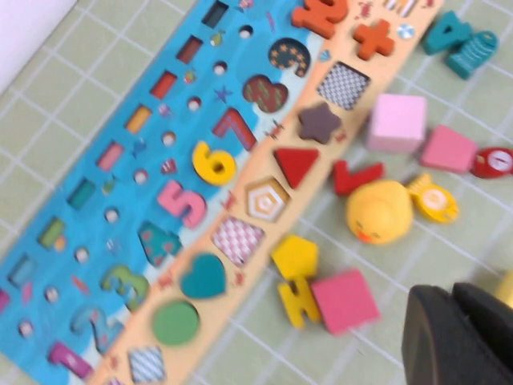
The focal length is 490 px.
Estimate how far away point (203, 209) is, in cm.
39.3
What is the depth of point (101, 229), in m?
0.402
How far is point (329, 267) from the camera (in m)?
0.379
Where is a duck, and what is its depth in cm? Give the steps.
Pixel: (378, 210)
Edge pixels: (346, 212), (413, 212)
Size in the image = 413 - 346 = 67 px
Actual size ≈ 4.9 cm
Depth = focal length · actual size / size in the image = 490 · 4.9 / 67 = 35.8 cm
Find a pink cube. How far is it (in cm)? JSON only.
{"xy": [345, 301], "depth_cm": 33.7}
